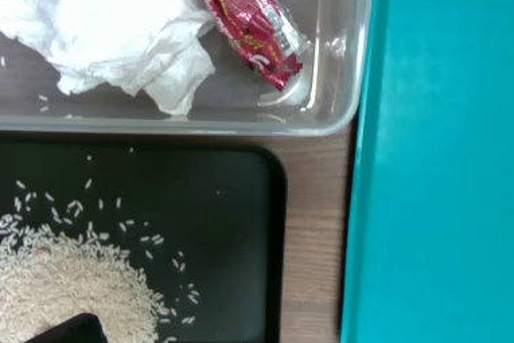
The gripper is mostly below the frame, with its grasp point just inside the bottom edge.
Q1. How much do the fingers need to go left or right to get in line with the red wrapper?
A1. Should be 47 mm left.

Q2. I'd like the distance from the camera to the napkin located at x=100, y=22.
A2. Roughly 240 mm.

Q3. how far is the red wrapper in front of gripper along the direction its pointing
A3. Around 210 mm to go.

Q4. For alignment with the napkin, would you move the gripper left or right?
A4. Left!

Q5. Along the tool's up/down axis, how far is the napkin from the gripper's pointing line?
A5. Estimate: 47 mm up.

Q6. In camera terms, does the TCP go up or down to point at the red wrapper?
A6. Up, in the camera frame.

